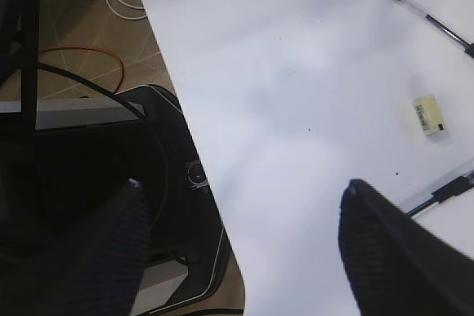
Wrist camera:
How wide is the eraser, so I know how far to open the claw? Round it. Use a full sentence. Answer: Side to side, the width of the eraser is about 2 centimetres.
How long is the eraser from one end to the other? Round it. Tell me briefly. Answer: Along its longest axis, the eraser measures 3 centimetres.
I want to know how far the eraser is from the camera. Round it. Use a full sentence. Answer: The photo places the eraser at a depth of 34 centimetres.
